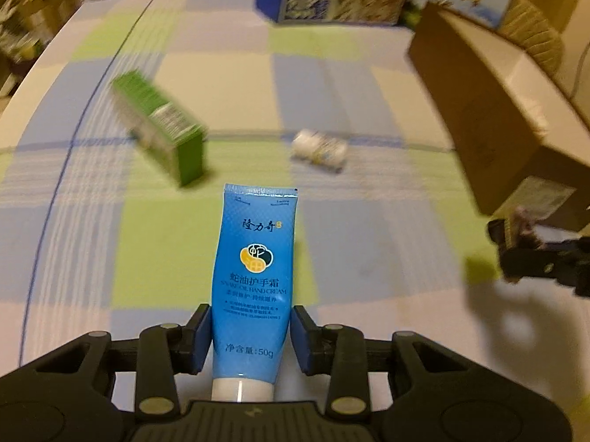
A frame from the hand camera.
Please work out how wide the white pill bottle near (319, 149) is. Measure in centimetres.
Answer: 3.1 centimetres
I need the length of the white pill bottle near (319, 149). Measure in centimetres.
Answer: 5.4 centimetres
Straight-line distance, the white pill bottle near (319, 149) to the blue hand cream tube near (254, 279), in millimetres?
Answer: 174 millimetres
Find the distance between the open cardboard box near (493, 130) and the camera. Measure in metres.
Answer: 0.270 metres
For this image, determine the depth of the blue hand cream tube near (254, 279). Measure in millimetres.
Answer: 166 millimetres
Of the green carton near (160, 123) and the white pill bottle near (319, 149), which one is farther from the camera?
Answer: the white pill bottle
